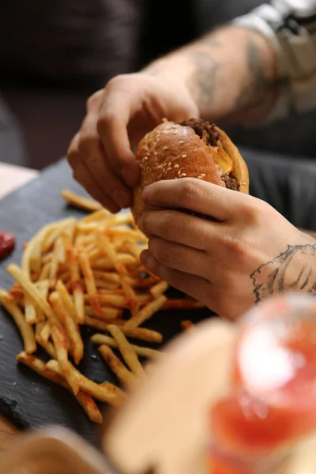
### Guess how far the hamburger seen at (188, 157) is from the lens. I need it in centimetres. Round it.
63

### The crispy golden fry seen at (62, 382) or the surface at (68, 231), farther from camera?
surface at (68, 231)

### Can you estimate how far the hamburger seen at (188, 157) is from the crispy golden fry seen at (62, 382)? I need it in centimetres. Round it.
20

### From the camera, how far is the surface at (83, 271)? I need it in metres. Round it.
0.70

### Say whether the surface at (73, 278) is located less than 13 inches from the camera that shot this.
No

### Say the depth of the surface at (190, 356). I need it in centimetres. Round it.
35

